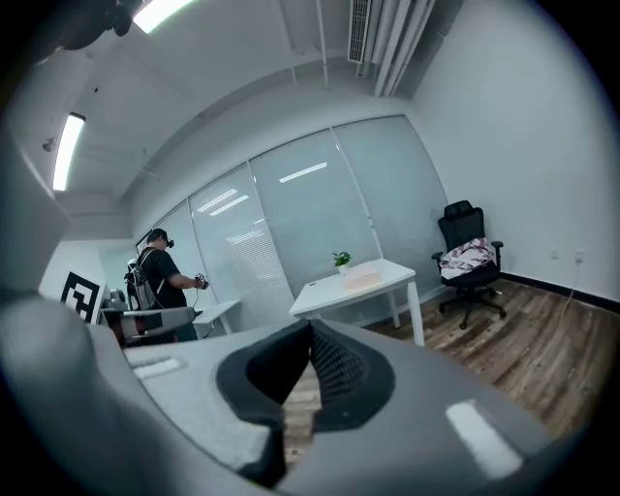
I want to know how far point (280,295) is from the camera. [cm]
165.7 cm
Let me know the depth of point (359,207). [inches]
59.5 in
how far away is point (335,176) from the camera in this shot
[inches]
59.9 in
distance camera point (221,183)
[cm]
168.1 cm
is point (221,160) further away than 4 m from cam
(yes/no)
no
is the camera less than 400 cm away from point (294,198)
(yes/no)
yes
